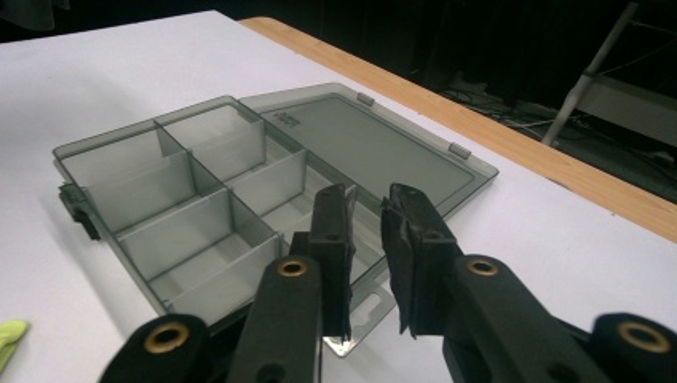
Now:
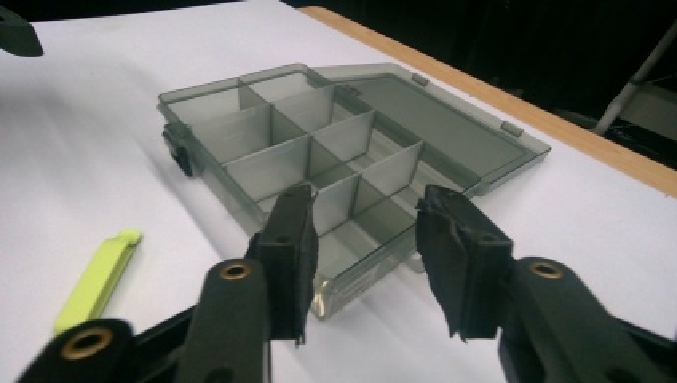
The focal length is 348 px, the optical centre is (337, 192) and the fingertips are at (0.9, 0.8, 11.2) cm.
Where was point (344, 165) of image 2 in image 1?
[261, 221]
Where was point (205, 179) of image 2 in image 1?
[112, 243]
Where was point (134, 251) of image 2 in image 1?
[17, 349]
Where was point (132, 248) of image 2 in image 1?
[13, 346]
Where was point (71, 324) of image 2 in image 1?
out of view
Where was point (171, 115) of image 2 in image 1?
[66, 174]
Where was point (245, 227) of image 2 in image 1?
[152, 304]
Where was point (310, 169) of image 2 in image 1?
[236, 222]
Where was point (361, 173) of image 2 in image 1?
[283, 232]
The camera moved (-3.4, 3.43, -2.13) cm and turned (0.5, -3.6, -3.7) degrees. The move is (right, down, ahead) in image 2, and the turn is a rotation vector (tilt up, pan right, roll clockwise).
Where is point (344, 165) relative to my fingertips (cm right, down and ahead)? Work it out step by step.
In image 1: (261, 221)
Lens distortion: small
Without the rotation = (261, 221) rotated by (-0.5, 3.6, 3.7) degrees = (282, 219)
Shift in x = 282 - 344 = -62 px
Pixels from centre = 282 - 337 = -55 px
Depth = (focal length · move right - pixels from centre · move ahead) / shift = (348 · (-3.4) - (-55) · (-2.13)) / (-62) = (-1183.2 - 117.15) / (-62) = -1300.35 / (-62) = 21.0 cm
Right of the camera = (x - centre x) · depth / focal length = (344 - 337) · 21.0 / 348 = 0.4 cm
Down from the camera = (y - centre y) · depth / focal length = (165 - 192) · 21.0 / 348 = -1.6 cm
From the fingertips = (right, down, depth) - fingertips = (0.4, -1.6, 21.0) - (0.9, 0.8, 11.2) = (-0.5, -2.4, 9.8) cm
Between the fingers? no
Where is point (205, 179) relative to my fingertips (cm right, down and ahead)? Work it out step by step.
In image 1: (112, 243)
Lens distortion: small
Without the rotation = (112, 243) rotated by (-0.5, 3.6, 3.7) degrees = (139, 231)
Shift in x = 139 - 205 = -66 px
Pixels from centre = 139 - 337 = -198 px
Depth = (focal length · move right - pixels from centre · move ahead) / shift = (348 · (-3.4) - (-198) · (-2.13)) / (-66) = (-1183.2 - 421.74) / (-66) = -1604.94 / (-66) = 24.3 cm
Right of the camera = (x - centre x) · depth / focal length = (205 - 337) · 24.3 / 348 = -9.2 cm
Down from the camera = (y - centre y) · depth / focal length = (179 - 192) · 24.3 / 348 = -0.9 cm
From the fingertips = (right, down, depth) - fingertips = (-9.2, -0.9, 24.3) - (0.9, 0.8, 11.2) = (-10.1, -1.7, 13.1) cm
Between the fingers? no
